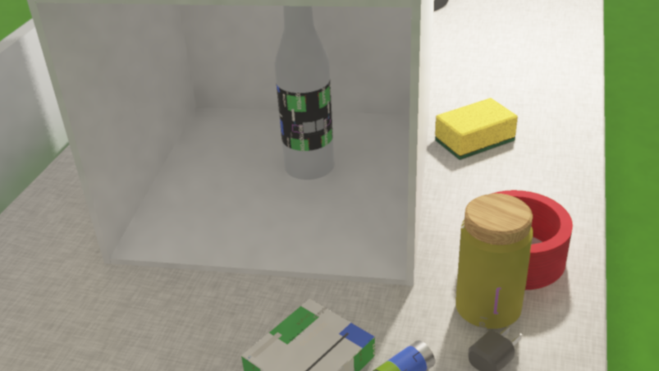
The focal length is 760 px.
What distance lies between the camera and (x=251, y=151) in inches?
37.26

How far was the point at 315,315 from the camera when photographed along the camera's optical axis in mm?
686

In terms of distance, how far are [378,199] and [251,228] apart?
14.6cm

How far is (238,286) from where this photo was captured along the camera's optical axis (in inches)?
29.95

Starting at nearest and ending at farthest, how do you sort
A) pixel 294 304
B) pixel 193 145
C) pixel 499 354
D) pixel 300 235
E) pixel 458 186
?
pixel 499 354 < pixel 294 304 < pixel 300 235 < pixel 458 186 < pixel 193 145

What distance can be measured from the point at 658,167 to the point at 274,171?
1888 millimetres

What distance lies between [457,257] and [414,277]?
64mm

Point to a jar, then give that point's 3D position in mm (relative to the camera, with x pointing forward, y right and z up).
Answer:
(493,260), at (645, 138, -63)

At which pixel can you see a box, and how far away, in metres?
(308, 354), 0.649 metres

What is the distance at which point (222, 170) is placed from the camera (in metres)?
0.92

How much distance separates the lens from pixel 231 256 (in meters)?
0.79

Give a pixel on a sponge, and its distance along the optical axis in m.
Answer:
[475, 128], 0.909 m

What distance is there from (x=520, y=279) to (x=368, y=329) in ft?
0.48

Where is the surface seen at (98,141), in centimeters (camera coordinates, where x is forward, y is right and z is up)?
(75.3, -22.9, 4.4)

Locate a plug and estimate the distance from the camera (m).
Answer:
(492,352), 0.645 m

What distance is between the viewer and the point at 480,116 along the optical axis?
0.93 m

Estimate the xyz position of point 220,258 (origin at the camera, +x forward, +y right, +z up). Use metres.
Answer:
(0.784, -0.112, -0.076)

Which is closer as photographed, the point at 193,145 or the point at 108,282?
the point at 108,282

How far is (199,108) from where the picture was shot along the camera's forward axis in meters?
1.04

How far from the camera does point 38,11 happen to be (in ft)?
2.08

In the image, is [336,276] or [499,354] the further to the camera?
[336,276]
